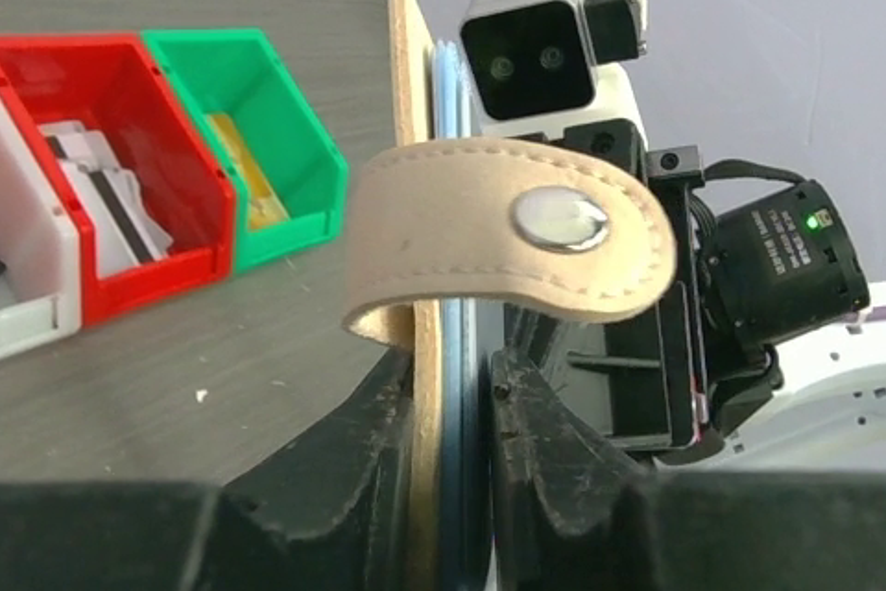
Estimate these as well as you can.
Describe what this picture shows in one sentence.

A dark gripper holds a thin tan item with a snap-fastened strap above a grey surface, with small open plastic bins on the left and robotic equipment on the right.

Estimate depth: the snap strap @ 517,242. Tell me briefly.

It's about 0.113 m away.

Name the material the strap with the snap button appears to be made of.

Leather or imitation leather

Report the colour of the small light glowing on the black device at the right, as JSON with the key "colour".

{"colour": "green"}

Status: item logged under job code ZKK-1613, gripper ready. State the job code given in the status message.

The job code is ZKK-1613.

